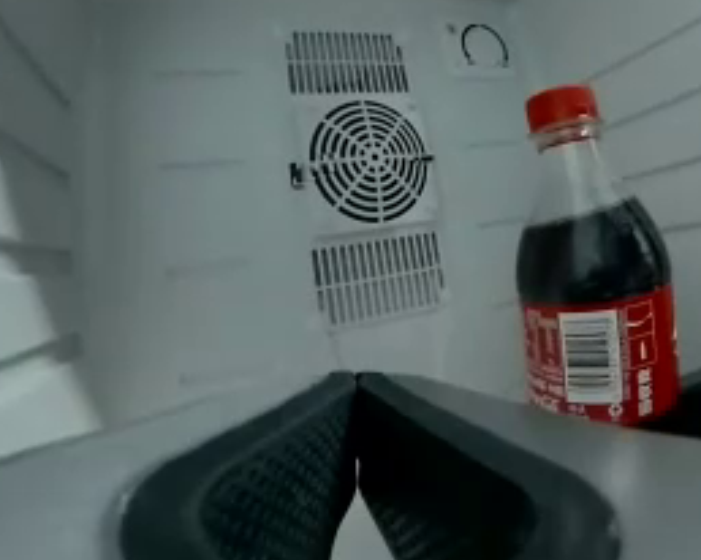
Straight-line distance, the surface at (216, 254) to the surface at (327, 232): 2.7 inches.
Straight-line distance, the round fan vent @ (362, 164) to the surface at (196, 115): 4.3 inches.
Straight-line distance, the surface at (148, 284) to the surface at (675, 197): 13.1 inches.
